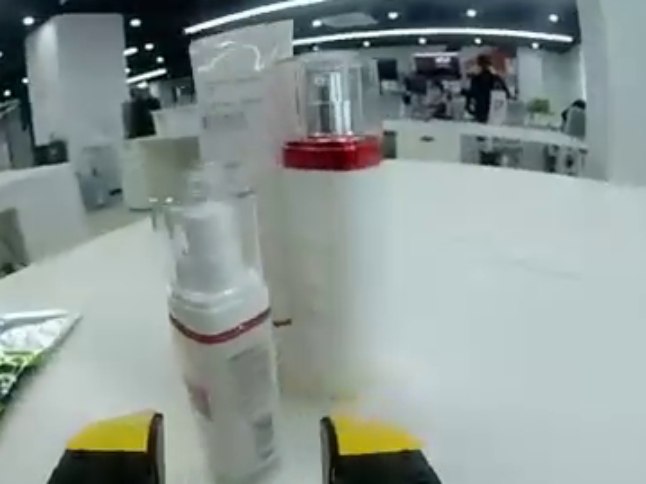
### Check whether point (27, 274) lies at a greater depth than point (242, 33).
Yes.

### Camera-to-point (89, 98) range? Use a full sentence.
Looking through the camera, point (89, 98) is about 366.7 centimeters away.

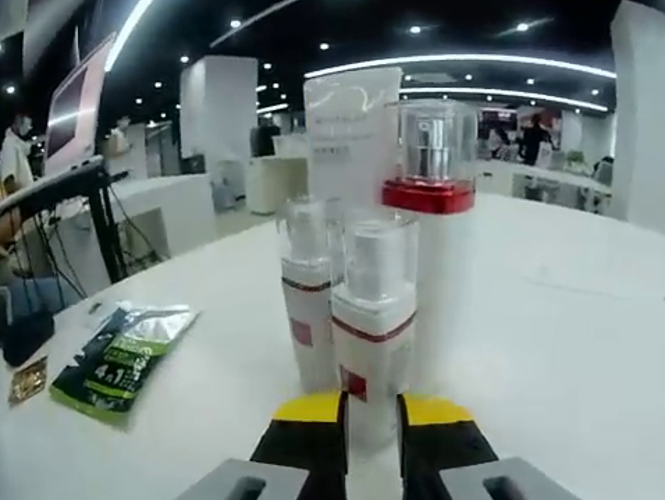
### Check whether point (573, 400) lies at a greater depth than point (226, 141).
No.

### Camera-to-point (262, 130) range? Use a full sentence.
Looking through the camera, point (262, 130) is about 343.0 centimeters away.

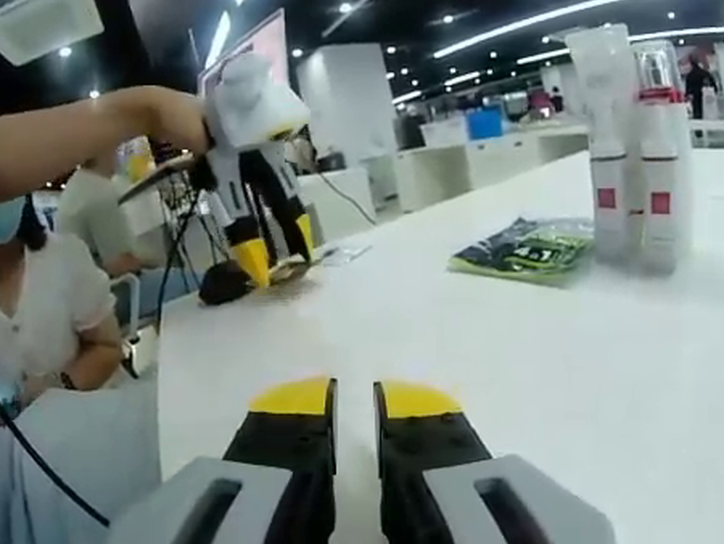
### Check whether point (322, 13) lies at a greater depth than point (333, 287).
Yes.

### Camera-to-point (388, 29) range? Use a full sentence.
Looking through the camera, point (388, 29) is about 402.4 centimeters away.

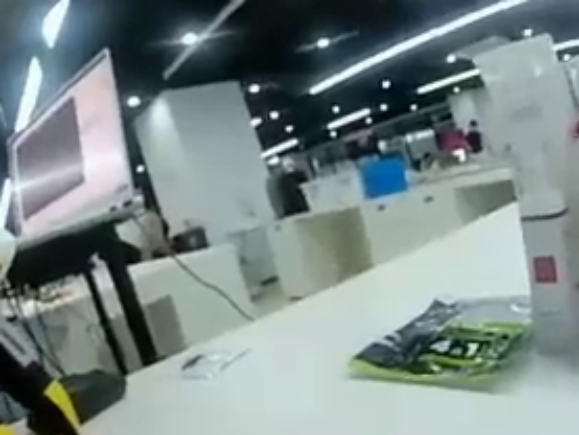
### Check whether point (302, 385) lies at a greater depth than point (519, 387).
Yes.

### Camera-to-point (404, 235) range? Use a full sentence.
Looking through the camera, point (404, 235) is about 287.8 centimeters away.

